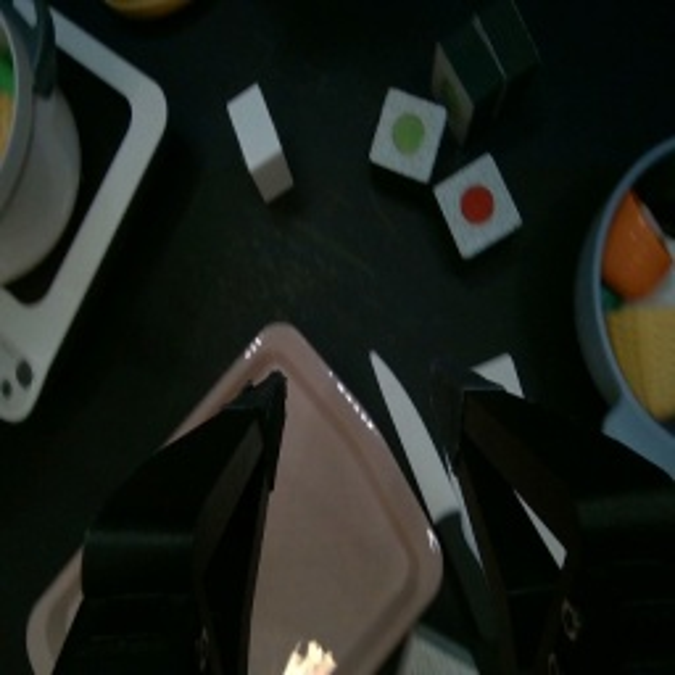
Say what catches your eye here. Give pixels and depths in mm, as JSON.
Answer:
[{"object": "white knife", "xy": [407, 449], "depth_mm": 241}, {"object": "pink mat", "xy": [291, 518], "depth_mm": 247}, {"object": "stove", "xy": [88, 241], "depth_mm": 247}]

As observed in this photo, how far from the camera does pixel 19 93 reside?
0.645 ft

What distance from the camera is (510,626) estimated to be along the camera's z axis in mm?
99

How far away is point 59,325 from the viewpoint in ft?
0.798

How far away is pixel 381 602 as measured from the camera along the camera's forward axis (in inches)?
9.25

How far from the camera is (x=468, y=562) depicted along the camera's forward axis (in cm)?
22.8

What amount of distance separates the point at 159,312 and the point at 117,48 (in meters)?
0.157

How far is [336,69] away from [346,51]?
0.012 metres

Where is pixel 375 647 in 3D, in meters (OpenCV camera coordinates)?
(0.021, 0.128, 0.228)

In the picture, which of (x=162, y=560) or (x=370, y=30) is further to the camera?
(x=370, y=30)

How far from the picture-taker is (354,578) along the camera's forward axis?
238 millimetres

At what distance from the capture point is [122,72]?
25.4 centimetres

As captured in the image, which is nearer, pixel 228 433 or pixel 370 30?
pixel 228 433

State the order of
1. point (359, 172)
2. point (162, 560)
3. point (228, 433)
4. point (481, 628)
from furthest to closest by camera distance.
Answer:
point (359, 172) → point (481, 628) → point (228, 433) → point (162, 560)

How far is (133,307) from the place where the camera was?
27.6cm

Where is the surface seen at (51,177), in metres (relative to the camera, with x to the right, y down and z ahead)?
(-0.161, -0.068, 0.230)

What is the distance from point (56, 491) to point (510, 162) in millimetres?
331
